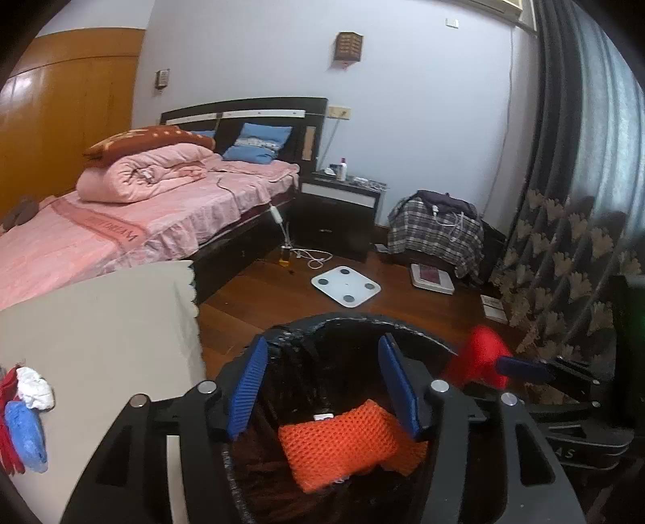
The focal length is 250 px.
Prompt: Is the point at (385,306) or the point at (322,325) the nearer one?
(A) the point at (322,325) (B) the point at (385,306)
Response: A

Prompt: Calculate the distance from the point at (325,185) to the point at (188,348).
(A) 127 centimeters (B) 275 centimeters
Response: A

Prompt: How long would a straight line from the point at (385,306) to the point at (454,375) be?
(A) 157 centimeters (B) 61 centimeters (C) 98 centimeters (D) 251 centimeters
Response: C

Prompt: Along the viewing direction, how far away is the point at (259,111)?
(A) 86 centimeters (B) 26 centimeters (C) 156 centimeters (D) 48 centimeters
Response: C

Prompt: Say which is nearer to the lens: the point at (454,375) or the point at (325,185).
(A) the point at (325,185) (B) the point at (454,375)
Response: B

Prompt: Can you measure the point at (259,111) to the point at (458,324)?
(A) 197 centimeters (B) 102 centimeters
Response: A

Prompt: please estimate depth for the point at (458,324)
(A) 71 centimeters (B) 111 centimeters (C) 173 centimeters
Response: B

